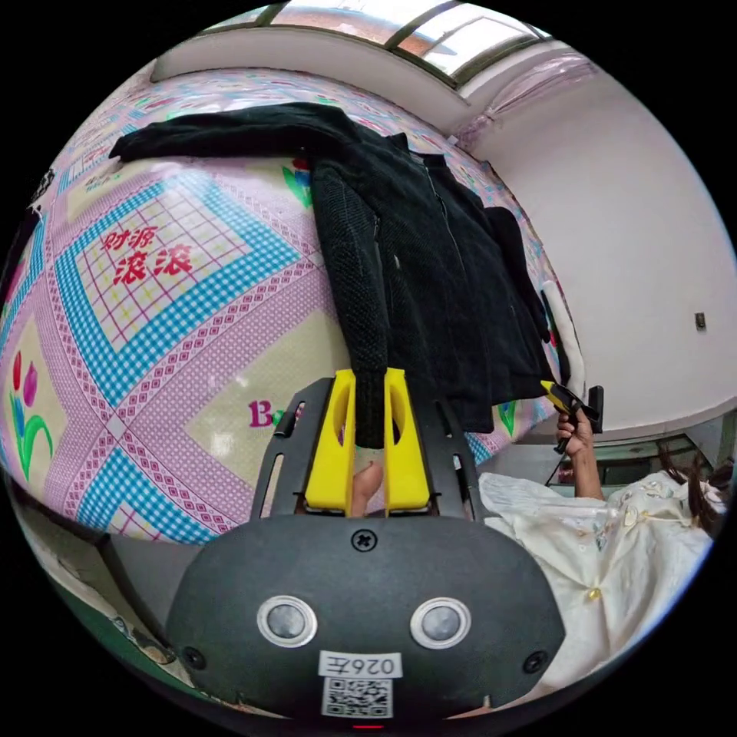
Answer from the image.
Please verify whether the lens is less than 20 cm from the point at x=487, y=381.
no

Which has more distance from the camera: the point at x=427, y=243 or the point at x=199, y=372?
point at x=427, y=243

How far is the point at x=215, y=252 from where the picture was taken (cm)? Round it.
15

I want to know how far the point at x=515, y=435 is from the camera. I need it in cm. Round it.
35

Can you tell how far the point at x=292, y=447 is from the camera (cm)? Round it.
8

